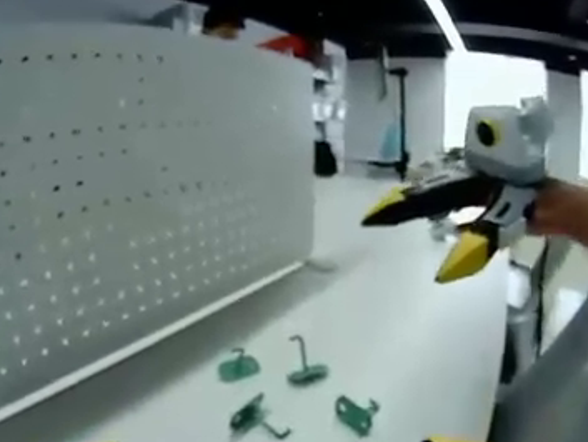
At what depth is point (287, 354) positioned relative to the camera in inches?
14.85

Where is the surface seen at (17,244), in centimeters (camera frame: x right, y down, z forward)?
(-24.6, 1.0, 24.6)

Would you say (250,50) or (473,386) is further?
(250,50)

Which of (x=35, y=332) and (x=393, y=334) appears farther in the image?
(x=393, y=334)

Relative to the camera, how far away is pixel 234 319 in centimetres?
45.2

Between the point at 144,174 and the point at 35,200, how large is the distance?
0.124 metres

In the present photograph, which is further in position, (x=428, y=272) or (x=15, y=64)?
(x=428, y=272)

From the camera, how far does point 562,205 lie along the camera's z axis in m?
0.279

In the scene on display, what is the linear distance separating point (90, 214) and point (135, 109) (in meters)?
0.120

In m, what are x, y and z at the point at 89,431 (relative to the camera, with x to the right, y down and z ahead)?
(-0.183, 0.181, 0.236)

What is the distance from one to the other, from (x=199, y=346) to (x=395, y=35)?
5744 millimetres

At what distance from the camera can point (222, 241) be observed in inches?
18.61

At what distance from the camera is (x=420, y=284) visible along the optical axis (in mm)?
574

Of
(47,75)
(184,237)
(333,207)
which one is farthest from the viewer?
(333,207)

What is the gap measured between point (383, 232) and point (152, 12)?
10.040 ft

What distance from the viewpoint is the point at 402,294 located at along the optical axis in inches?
21.05

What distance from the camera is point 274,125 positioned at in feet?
1.739

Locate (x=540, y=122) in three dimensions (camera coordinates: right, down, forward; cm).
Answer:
(21.5, -9.6, 24.8)

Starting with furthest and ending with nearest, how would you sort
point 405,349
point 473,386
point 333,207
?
1. point 333,207
2. point 405,349
3. point 473,386

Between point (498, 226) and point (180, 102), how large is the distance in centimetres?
35.0

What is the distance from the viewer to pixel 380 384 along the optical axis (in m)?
0.323

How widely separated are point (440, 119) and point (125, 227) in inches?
225.17

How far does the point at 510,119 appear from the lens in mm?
251
